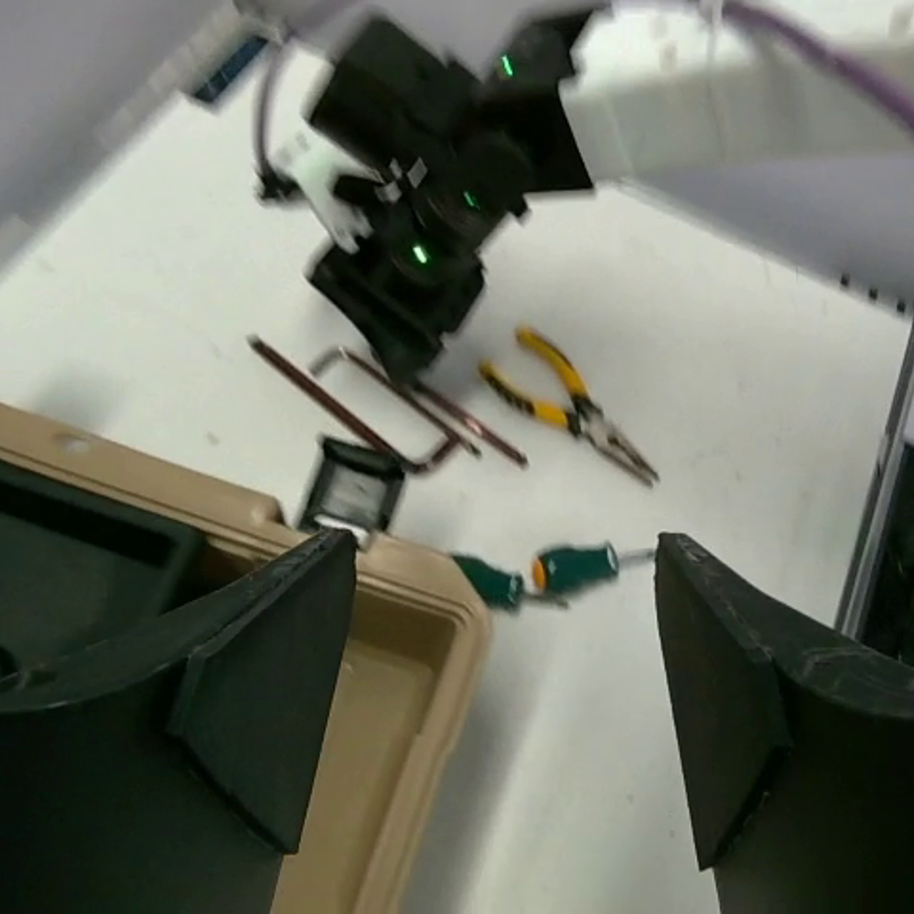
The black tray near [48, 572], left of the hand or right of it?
Left.
